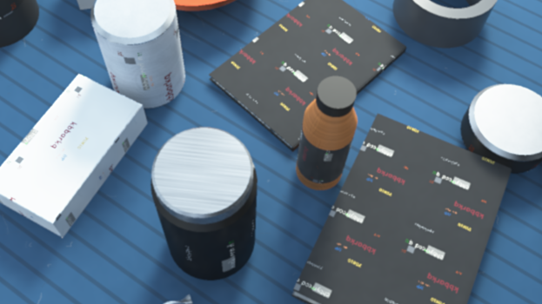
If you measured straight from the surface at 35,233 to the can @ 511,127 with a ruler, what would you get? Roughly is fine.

45 cm.

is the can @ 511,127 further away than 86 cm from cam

No.

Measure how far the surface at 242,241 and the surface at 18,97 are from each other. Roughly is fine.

30 cm.

